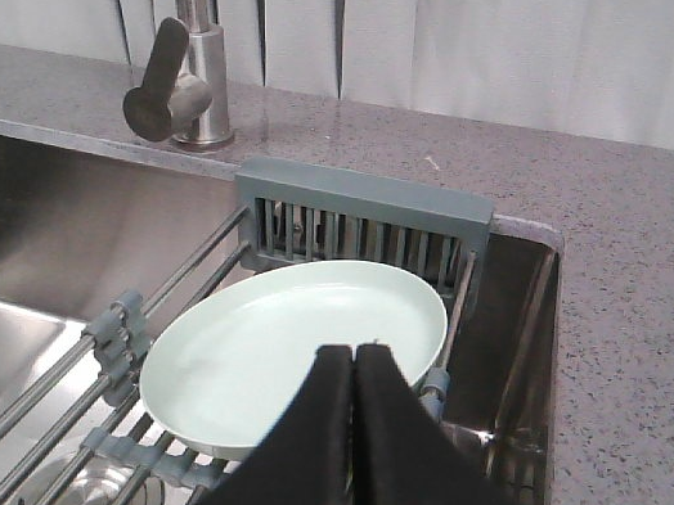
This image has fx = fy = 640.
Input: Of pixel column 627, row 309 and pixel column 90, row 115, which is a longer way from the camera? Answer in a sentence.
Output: In terms of distance to the camera, between pixel column 627, row 309 and pixel column 90, row 115 the larger belongs to pixel column 90, row 115.
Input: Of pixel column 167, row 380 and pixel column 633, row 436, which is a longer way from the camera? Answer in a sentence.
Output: In terms of distance to the camera, between pixel column 167, row 380 and pixel column 633, row 436 the larger belongs to pixel column 167, row 380.
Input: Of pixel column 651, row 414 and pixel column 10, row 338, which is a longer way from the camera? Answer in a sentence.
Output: In terms of distance to the camera, between pixel column 651, row 414 and pixel column 10, row 338 the larger belongs to pixel column 10, row 338.
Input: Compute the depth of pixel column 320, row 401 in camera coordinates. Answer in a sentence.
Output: The distance from the camera to pixel column 320, row 401 is 9.5 cm.
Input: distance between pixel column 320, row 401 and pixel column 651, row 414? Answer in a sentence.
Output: The Euclidean distance from pixel column 320, row 401 to pixel column 651, row 414 measures 24.8 cm.
